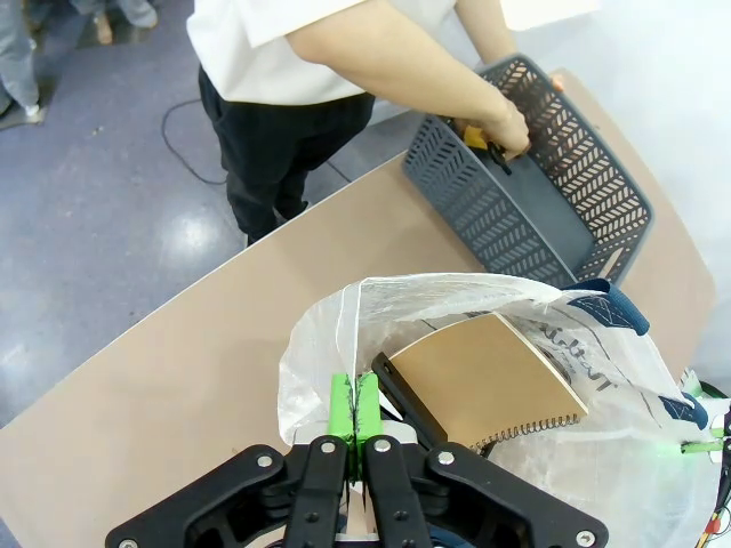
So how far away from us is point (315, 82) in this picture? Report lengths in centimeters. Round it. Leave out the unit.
50
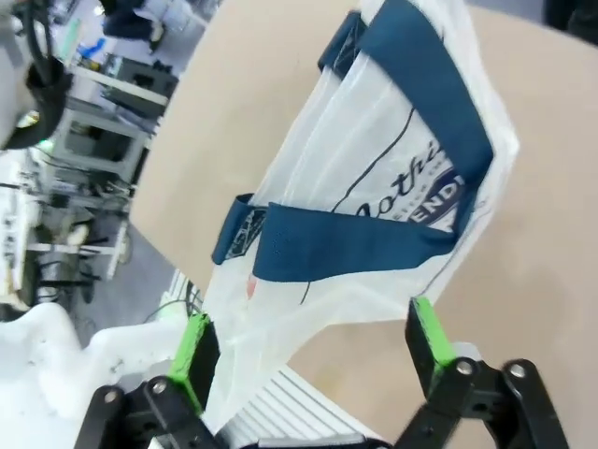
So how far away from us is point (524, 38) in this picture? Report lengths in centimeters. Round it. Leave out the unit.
32
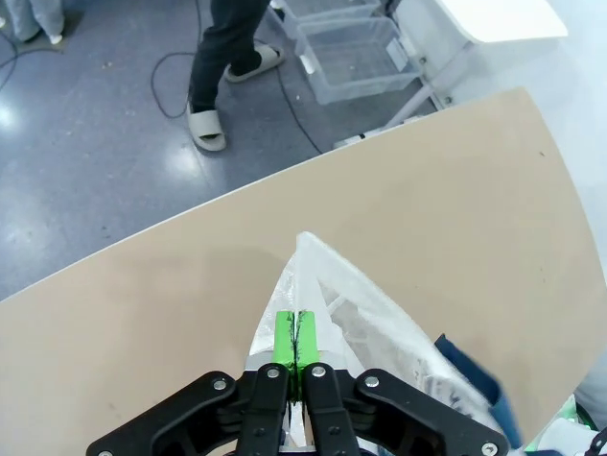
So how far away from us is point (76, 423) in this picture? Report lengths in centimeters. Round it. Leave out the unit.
30
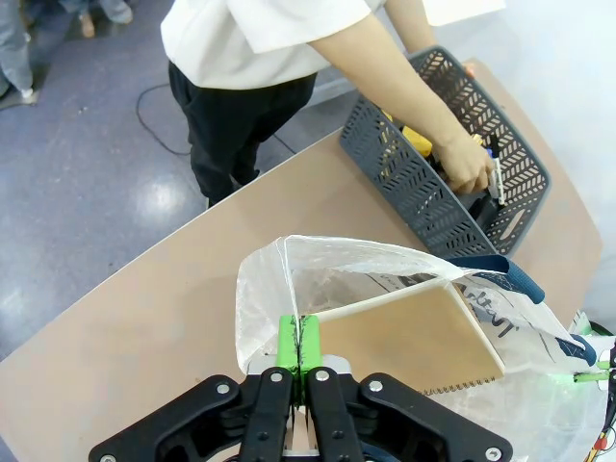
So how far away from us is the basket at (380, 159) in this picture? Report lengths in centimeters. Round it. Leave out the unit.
47
